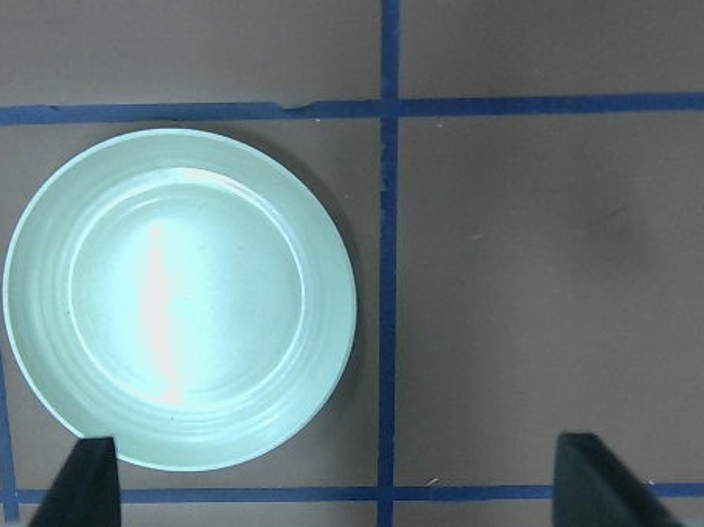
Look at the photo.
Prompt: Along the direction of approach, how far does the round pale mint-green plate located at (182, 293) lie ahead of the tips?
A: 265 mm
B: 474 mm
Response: A

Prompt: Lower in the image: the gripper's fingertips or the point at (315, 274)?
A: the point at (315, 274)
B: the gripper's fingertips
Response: B

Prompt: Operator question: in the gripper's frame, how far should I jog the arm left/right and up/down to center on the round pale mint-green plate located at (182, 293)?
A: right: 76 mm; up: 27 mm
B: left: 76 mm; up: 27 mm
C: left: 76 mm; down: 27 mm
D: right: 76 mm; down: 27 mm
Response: C

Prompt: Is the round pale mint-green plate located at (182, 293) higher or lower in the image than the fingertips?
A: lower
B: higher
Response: B

